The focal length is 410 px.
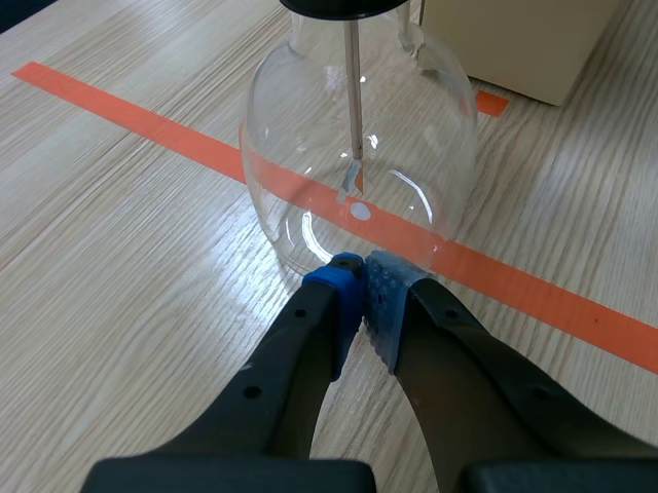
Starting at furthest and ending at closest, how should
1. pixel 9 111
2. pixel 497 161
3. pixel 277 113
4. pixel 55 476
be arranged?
pixel 9 111
pixel 497 161
pixel 55 476
pixel 277 113

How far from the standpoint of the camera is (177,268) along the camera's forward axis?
0.201 m

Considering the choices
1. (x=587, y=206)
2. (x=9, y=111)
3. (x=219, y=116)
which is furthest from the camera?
(x=9, y=111)

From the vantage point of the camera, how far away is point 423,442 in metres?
0.152

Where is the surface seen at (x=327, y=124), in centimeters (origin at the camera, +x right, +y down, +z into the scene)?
(-0.2, -4.2, 13.0)

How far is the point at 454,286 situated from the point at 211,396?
11.7 cm

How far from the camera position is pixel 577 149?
22.4 cm

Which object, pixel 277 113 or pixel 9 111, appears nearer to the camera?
pixel 277 113

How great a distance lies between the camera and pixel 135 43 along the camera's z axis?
12.29 inches

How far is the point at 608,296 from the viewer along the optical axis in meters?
0.177

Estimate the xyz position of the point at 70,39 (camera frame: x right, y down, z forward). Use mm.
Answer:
(-213, -175, 324)

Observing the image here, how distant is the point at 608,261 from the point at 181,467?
0.202m

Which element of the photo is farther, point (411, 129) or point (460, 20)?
point (460, 20)

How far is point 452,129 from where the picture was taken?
147 mm

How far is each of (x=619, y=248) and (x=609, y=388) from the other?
0.230 feet

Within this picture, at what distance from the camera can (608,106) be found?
0.785 feet

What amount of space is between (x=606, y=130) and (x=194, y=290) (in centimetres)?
24.2

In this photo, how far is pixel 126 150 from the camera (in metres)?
0.248

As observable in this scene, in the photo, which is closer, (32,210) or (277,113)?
(277,113)

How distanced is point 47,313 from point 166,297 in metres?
0.058

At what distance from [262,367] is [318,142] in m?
0.079

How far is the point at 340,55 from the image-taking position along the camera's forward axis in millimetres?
113

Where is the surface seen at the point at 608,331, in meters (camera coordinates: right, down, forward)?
(0.117, 0.032, 0.169)
